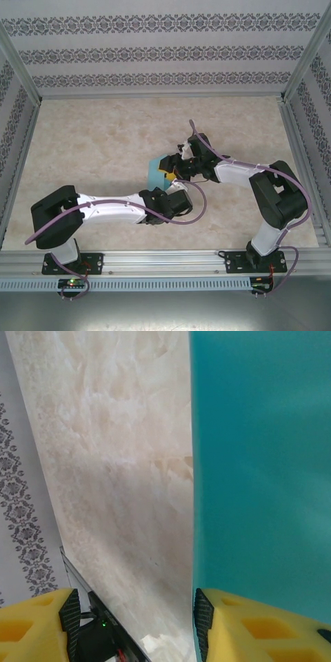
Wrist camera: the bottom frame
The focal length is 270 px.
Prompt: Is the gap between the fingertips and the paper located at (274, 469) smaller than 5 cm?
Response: No

